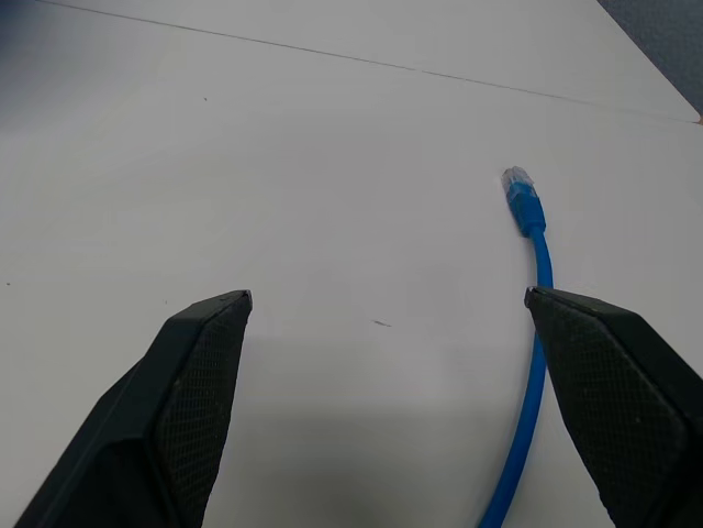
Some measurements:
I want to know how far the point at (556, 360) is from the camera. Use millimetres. 89 millimetres
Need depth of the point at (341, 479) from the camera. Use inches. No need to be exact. 4 inches
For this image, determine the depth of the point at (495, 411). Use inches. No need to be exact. 5 inches
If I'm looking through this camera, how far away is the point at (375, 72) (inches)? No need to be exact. 11 inches
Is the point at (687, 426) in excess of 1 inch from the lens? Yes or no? Yes
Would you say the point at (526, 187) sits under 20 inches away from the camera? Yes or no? Yes
